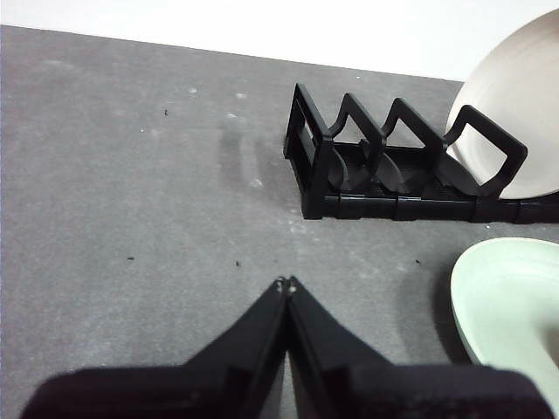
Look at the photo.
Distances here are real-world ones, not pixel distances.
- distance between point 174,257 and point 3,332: 4.1 in
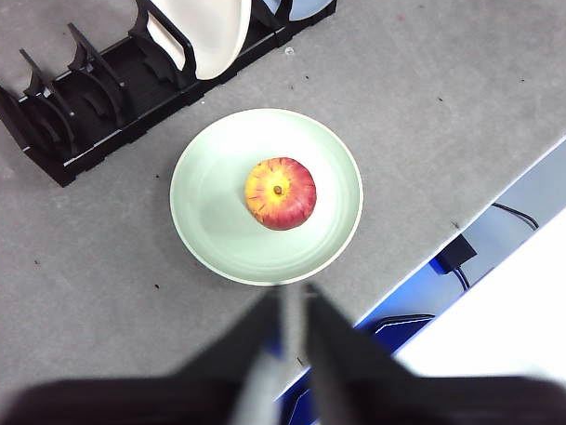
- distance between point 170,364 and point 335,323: 13.5 in
